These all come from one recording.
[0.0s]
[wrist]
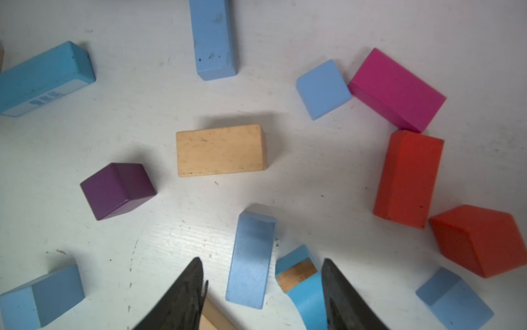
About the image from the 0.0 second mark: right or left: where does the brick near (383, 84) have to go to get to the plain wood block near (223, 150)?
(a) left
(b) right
a
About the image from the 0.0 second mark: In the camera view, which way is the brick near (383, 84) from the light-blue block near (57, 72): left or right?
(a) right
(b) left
a
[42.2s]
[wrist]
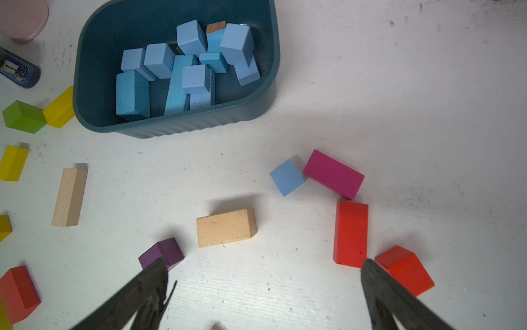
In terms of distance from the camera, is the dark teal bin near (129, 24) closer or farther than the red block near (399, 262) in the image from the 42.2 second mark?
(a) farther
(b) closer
a
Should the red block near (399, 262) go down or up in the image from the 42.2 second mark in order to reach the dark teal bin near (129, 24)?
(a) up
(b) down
a
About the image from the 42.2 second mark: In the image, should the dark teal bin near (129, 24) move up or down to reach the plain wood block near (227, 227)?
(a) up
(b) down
b
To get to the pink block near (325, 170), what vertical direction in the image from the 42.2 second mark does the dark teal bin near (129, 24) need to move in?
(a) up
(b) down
b
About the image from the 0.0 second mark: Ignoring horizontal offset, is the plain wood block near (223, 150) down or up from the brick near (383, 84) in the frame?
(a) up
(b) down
b
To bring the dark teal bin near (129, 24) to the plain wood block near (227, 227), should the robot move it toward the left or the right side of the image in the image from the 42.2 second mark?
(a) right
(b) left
a
